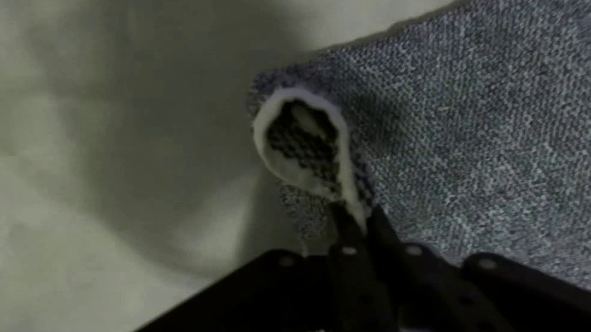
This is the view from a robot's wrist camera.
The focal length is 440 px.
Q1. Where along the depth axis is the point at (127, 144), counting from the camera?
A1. 0.268 m

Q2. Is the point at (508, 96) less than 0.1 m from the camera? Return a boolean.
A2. false

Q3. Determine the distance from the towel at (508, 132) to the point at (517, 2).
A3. 0.073 m

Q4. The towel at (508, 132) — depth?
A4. 0.258 m

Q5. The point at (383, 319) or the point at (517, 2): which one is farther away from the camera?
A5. the point at (517, 2)

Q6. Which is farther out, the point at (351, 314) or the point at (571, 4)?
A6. the point at (571, 4)

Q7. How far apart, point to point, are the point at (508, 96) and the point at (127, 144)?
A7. 0.226 m

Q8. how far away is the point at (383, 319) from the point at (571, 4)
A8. 0.246 m

